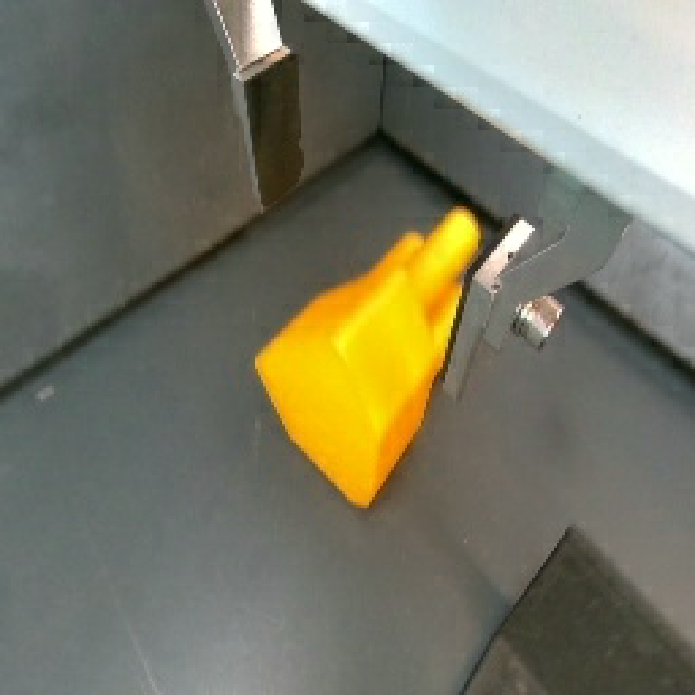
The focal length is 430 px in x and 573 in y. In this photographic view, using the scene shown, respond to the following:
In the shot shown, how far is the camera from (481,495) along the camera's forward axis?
0.615ft

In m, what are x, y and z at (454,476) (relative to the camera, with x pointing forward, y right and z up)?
(0.192, 0.052, -0.044)

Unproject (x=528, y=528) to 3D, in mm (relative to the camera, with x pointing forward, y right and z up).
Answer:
(181, 81, -58)

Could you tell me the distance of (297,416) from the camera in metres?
0.181

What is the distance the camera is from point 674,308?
0.214m

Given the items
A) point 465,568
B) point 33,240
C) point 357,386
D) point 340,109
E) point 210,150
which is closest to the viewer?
point 357,386

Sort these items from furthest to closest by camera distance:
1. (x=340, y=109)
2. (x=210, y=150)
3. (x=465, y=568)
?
(x=340, y=109), (x=210, y=150), (x=465, y=568)

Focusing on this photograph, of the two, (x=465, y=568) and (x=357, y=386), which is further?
(x=465, y=568)

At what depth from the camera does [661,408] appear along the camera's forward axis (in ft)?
0.690

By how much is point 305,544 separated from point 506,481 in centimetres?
9.2

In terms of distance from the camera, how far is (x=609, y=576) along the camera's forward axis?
5.36 inches

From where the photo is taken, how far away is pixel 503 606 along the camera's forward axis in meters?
0.166

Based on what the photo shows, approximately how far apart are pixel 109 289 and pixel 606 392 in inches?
10.25

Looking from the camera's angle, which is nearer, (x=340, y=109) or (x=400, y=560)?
(x=400, y=560)

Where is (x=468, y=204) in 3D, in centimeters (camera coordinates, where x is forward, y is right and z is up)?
(27.7, 8.4, 7.0)

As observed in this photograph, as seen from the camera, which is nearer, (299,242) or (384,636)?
(384,636)

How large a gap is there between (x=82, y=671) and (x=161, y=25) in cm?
23.2

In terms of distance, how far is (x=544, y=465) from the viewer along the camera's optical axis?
0.195 m

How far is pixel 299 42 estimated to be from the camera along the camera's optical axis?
0.269 meters

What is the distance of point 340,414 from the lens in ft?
0.507

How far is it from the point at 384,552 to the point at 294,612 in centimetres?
4.0

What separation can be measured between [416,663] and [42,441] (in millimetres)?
181

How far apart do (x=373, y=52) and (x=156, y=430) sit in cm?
23.8
